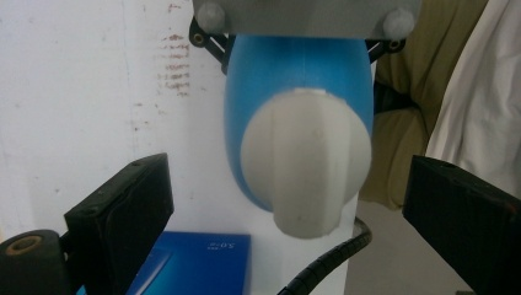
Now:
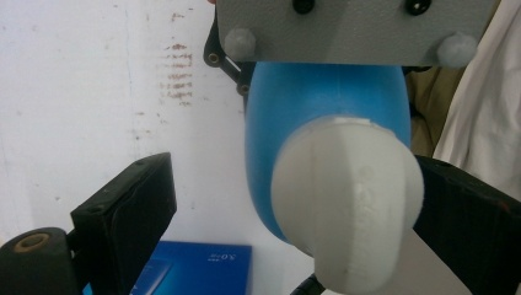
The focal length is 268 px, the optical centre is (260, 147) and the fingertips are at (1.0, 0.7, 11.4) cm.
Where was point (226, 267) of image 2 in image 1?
[225, 256]
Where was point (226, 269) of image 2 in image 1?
[225, 258]
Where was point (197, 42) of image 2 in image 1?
[186, 27]
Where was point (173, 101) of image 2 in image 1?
[171, 91]
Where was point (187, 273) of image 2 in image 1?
[187, 261]
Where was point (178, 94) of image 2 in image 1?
[176, 84]
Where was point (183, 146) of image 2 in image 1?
[182, 137]
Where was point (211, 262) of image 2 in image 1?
[211, 250]
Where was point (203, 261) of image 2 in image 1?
[202, 249]
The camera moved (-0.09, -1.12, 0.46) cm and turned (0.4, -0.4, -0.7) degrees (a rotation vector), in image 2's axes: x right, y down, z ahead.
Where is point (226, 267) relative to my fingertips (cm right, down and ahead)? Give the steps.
Match in image 1: (225, 256)
Lens distortion: small
Corrected for the turn = (225, 256) rotated by (-0.4, 0.4, 0.7) degrees = (225, 258)
Disparity in y = 258 - 267 = -9 px, too small to triangulate
Estimated depth ≈ 32.1 cm
Right of the camera = (x - centre x) × depth / focal length = (226 - 260) × 32.1 / 268 = -4.1 cm
Down from the camera = (y - centre y) × depth / focal length = (267 - 147) × 32.1 / 268 = 14.4 cm
Offset = (right, down, depth) - fingertips = (-4.1, 14.4, 32.1) - (1.0, 0.7, 11.4) = (-5.1, 13.7, 20.7) cm
If I closed now, would that point be between the fingertips? no
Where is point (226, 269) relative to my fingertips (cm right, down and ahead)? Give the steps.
Match in image 1: (225, 258)
Lens distortion: small, but the parallax is too slight for a reliable depth
Estimated depth ≈ 31.8 cm
Right of the camera = (x - centre x) × depth / focal length = (226 - 260) × 31.8 / 268 = -4.0 cm
Down from the camera = (y - centre y) × depth / focal length = (269 - 147) × 31.8 / 268 = 14.5 cm
Offset = (right, down, depth) - fingertips = (-4.0, 14.5, 31.8) - (1.0, 0.7, 11.4) = (-5.0, 13.8, 20.4) cm
If I closed now, would that point be between the fingertips? no
